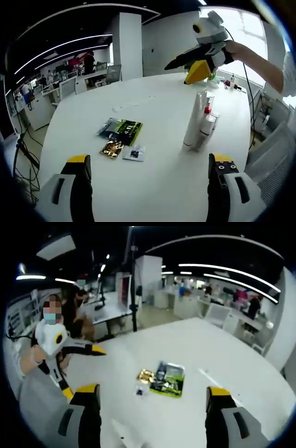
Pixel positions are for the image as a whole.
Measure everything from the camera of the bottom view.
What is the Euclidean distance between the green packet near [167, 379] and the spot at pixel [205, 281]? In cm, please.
Straight line: 426.3 cm.
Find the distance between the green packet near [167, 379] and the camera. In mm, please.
356 mm or so.
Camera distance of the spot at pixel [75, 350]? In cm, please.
The spot at pixel [75, 350] sits about 20.7 cm away.
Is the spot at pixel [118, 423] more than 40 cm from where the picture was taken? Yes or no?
no
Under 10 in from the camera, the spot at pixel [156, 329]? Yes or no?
no
